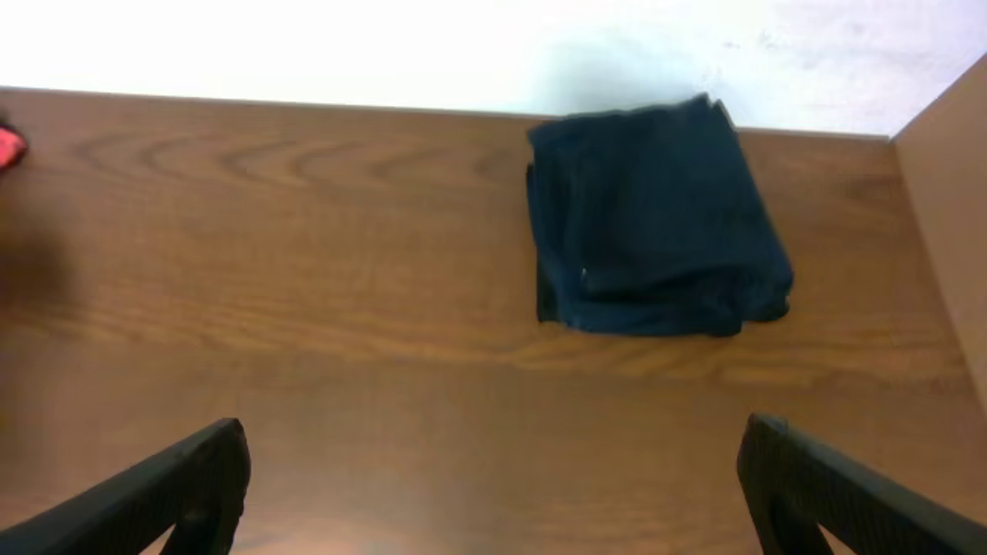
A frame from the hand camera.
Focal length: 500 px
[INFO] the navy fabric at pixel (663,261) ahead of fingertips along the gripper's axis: 39.4 centimeters
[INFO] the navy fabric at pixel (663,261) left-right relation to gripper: right
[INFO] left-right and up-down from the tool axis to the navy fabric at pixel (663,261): right: 17.3 centimeters, down: 12.5 centimeters
